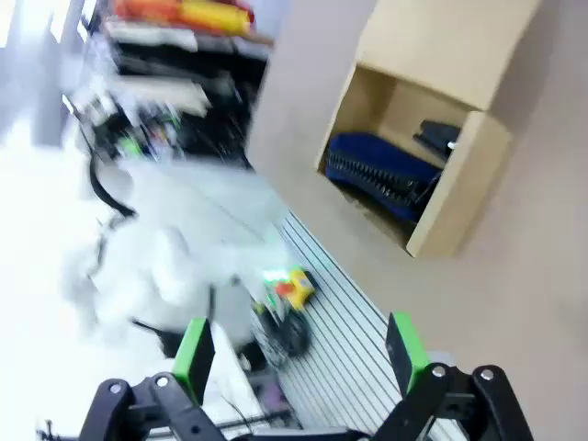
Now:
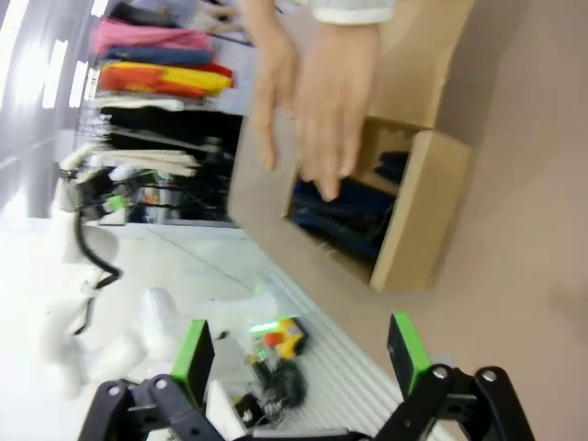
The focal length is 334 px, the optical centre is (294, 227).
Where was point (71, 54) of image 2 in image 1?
out of view
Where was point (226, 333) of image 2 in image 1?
[237, 280]
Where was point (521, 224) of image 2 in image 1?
[551, 214]
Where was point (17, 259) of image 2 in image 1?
[22, 193]
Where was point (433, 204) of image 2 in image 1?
[473, 180]
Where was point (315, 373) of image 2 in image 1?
[319, 325]
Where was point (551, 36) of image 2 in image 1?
out of view
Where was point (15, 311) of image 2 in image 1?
[15, 246]
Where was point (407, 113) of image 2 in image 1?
[462, 90]
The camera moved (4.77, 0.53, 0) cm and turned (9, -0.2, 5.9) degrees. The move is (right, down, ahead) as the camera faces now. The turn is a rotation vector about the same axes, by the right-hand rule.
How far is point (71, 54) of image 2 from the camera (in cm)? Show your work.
Match in image 1: out of view, so can't triangulate
Estimated depth ≈ 416.5 cm
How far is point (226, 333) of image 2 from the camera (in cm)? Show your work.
Match in image 1: (237, 280)
Lens distortion: too large to triangulate
Estimated depth ≈ 88.6 cm
